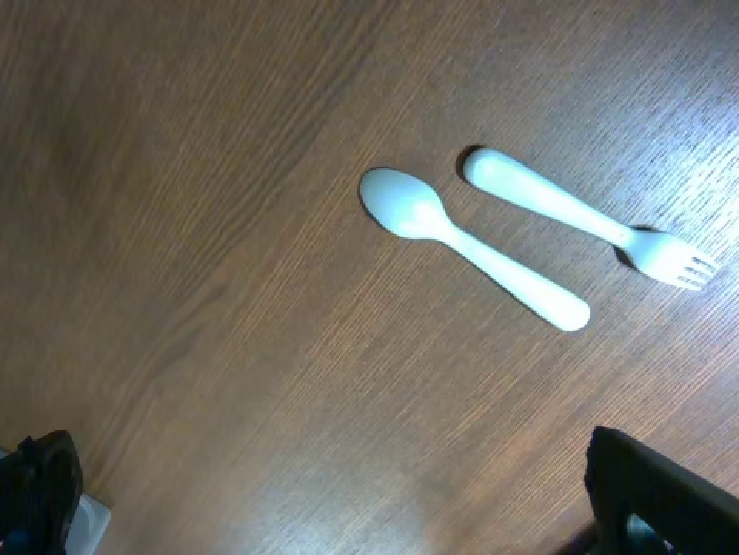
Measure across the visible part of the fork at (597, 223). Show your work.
True span: about 15.8 cm
Endpoints: (466, 158), (709, 279)
Span in pixels = sqrt((709 - 466)^2 + (279 - 158)^2) = 271 px
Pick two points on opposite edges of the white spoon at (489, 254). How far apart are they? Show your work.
True span: about 15.7 cm
Endpoints: (362, 181), (589, 311)
Span in pixels = sqrt((589 - 362)^2 + (311 - 181)^2) = 262 px
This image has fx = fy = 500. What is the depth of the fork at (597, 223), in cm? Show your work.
Distance from the camera = focal length * true span / span in pixels = 500 * 15.8 / 271 = 29.2 cm
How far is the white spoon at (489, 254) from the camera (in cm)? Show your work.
Distance from the camera = focal length * true span / span in pixels = 500 * 15.7 / 262 = 30.0 cm
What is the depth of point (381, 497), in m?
0.368
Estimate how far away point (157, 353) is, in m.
0.346
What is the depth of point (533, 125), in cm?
27.1
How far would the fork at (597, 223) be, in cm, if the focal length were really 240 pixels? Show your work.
Distance from the camera = focal length * true span / span in pixels = 240 * 15.8 / 271 = 14.0 cm
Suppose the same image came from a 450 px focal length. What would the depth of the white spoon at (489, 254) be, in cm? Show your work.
Distance from the camera = focal length * true span / span in pixels = 450 * 15.7 / 262 = 27.0 cm
